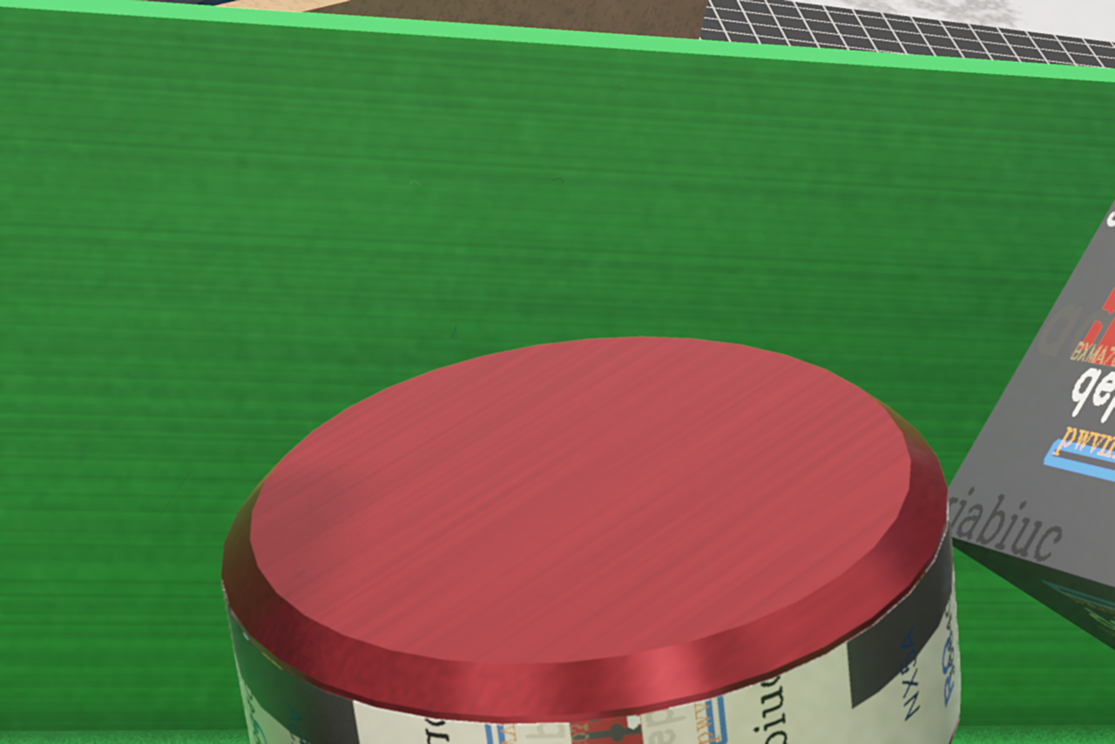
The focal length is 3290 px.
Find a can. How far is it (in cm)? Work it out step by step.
Pixel: (601, 559)
Edges: (225, 540), (951, 540)
Size in the image = 951 - 225 = 726 px
Real size ~ 8.5 cm
Distance = focal length * real size / size in the image = 3290 * 8.5 / 726 = 38.5 cm
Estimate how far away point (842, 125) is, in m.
0.49
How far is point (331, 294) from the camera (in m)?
0.47
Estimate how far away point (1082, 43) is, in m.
0.88
